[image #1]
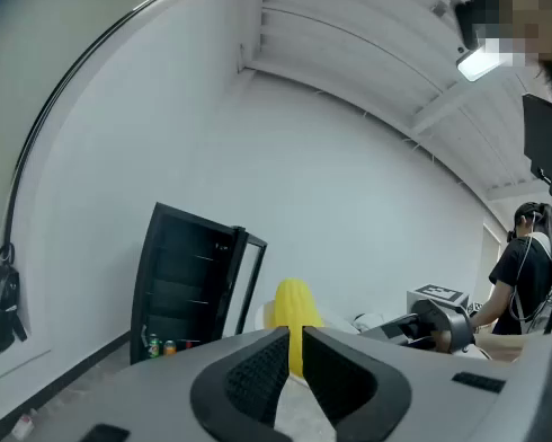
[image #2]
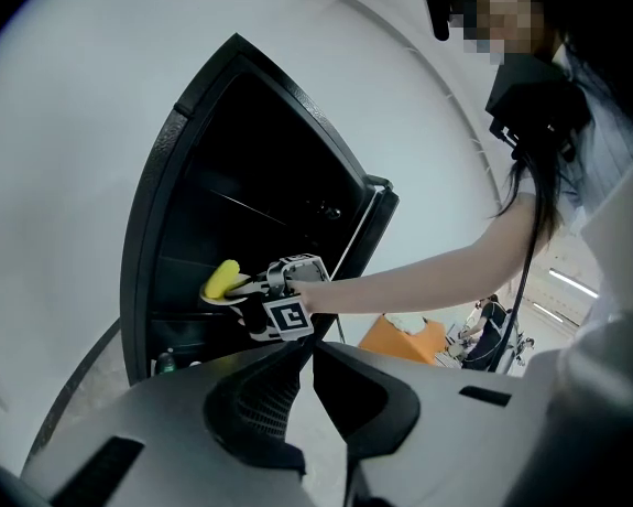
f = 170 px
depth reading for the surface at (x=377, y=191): 0.36 m
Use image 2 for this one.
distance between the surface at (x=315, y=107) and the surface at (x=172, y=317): 0.66 m
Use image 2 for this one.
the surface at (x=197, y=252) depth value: 0.41 m
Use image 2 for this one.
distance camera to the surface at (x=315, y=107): 0.19 m
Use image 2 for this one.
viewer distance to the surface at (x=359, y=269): 0.38 m
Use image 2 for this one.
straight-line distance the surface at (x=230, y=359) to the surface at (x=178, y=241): 0.45 m
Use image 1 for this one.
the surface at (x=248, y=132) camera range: 1.52 m
